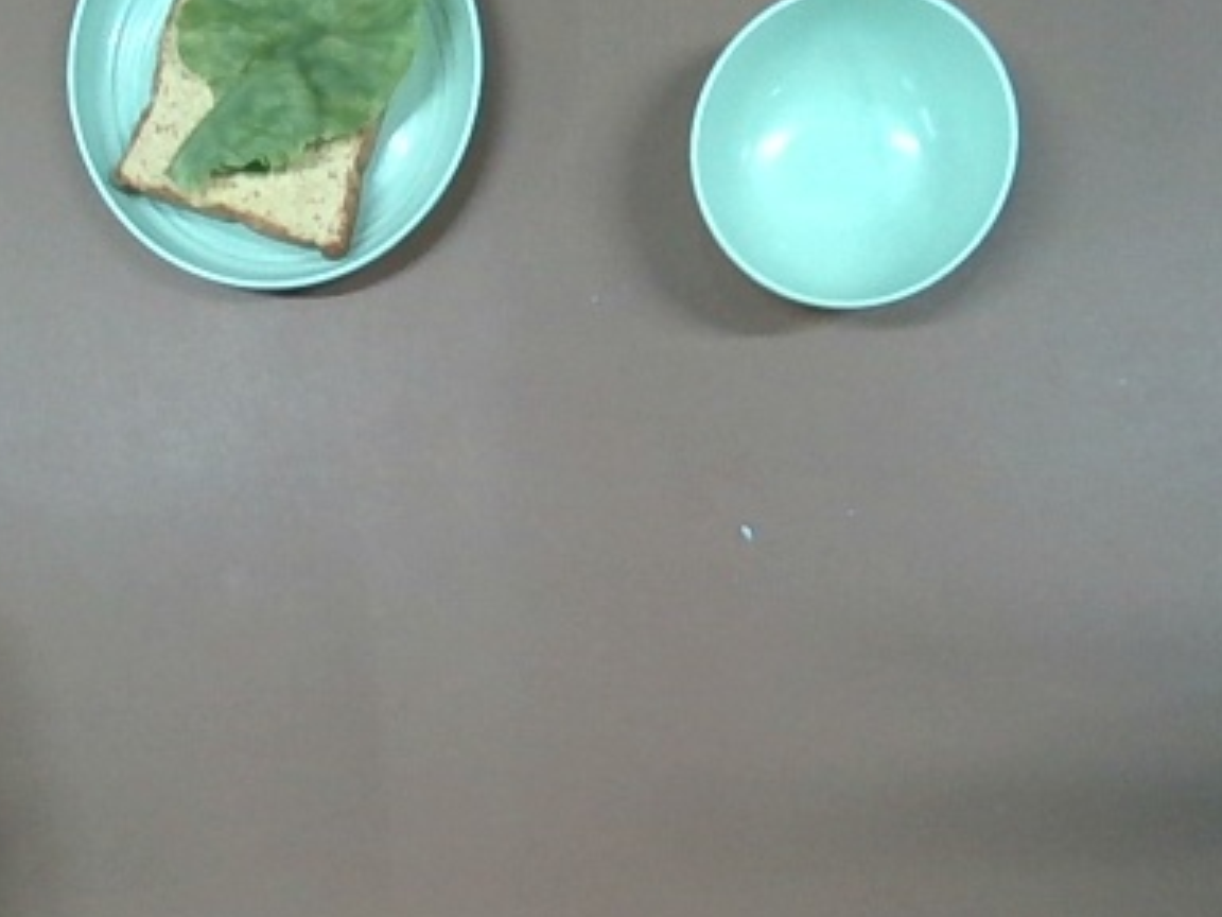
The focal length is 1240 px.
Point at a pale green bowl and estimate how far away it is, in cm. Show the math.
Pixel: (857, 113)
Edge pixels: (742, 31), (967, 256)
Size in the image = √((967 - 742)² + (256 - 31)²) = 318 px
Actual size ≈ 13.6 cm
Distance from the camera = focal length × actual size / size in the image = 1240 × 13.6 / 318 = 53.0 cm
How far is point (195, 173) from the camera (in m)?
0.571
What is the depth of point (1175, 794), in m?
0.587
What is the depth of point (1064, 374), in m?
0.569
